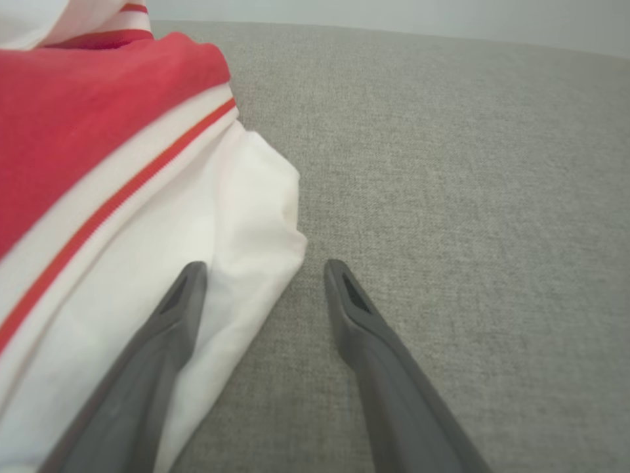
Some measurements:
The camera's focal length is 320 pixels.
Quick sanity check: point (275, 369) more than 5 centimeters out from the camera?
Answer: Yes
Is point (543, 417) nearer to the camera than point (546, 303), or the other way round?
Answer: Pretty sure it's point (543, 417).
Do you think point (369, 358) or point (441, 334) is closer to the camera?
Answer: I'd say point (369, 358).
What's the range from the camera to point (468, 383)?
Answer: Approximately 9.2 centimeters.
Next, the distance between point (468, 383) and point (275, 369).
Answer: Roughly 5.5 centimeters in a straight line.
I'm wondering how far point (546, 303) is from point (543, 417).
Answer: About 3.8 centimeters.
